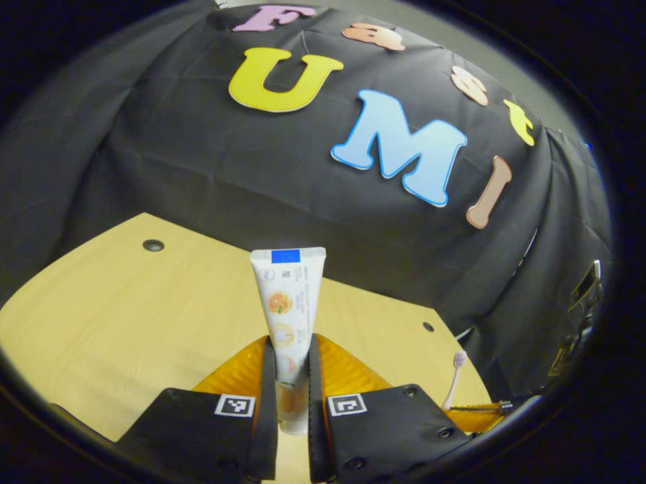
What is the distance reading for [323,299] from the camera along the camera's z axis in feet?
1.827

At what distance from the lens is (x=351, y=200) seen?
611 millimetres

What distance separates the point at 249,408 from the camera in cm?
5.6

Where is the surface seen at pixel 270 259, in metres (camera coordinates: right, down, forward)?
(-0.023, 0.009, 0.094)

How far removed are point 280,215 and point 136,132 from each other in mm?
618

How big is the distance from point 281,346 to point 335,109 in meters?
0.635

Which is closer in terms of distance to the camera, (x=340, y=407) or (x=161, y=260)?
(x=340, y=407)

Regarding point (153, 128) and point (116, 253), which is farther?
point (153, 128)

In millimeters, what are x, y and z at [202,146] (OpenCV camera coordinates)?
(-335, -321, 497)

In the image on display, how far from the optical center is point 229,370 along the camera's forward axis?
0.283ft

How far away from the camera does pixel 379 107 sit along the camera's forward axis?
1.646 ft

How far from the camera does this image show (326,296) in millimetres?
579

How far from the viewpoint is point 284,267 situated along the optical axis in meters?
0.093

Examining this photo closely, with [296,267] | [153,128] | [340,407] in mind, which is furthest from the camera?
[153,128]

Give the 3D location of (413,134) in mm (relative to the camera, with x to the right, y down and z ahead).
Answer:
(289, -369, 540)

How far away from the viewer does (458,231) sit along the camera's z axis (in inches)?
26.14

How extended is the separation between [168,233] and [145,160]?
311 mm

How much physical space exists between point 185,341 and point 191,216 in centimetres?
46.3

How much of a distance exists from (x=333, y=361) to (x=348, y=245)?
560mm

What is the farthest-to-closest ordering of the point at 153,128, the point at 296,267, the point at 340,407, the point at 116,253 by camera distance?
the point at 153,128 > the point at 116,253 > the point at 296,267 > the point at 340,407

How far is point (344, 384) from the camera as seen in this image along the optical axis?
0.271 feet

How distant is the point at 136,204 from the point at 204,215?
0.287 meters

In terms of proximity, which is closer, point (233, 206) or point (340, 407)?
point (340, 407)
